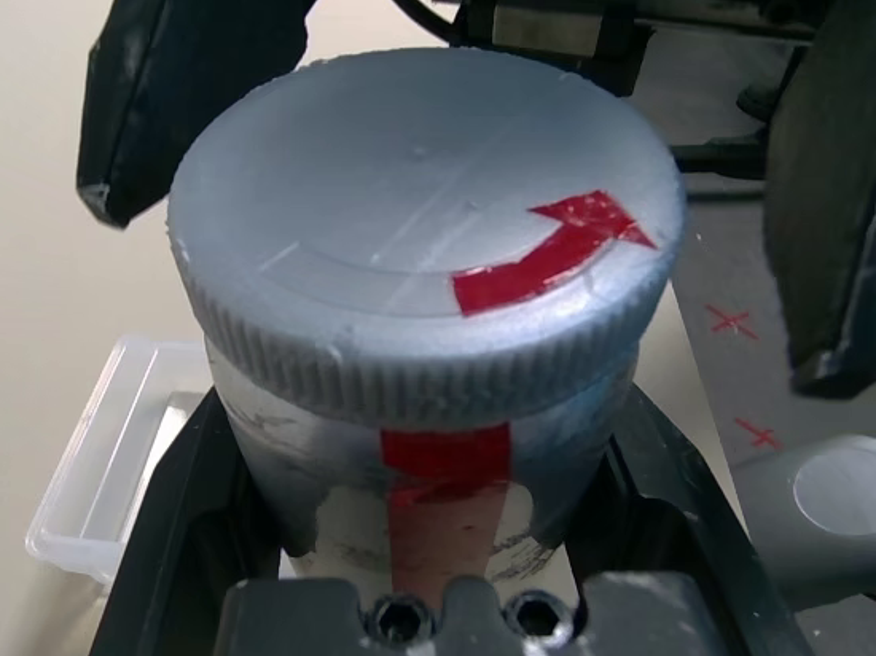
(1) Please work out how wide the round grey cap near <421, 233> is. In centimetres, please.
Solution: 5.2 cm
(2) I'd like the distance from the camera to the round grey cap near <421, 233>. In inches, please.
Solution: 2.5 in
